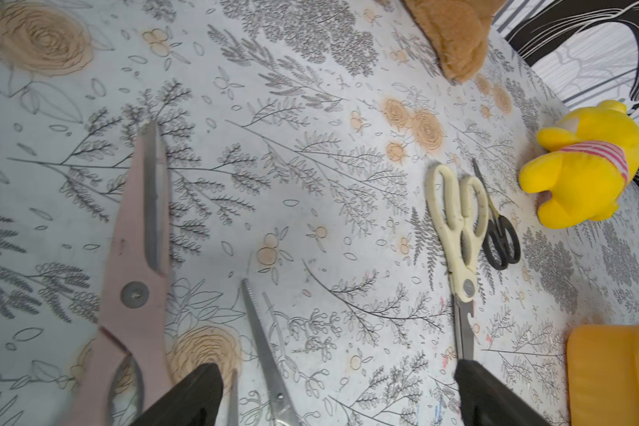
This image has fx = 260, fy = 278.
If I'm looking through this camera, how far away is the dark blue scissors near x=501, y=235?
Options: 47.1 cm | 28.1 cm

28.1 cm

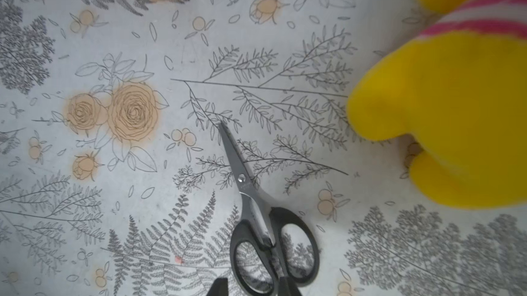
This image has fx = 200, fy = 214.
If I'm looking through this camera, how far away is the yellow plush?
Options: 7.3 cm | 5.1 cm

7.3 cm

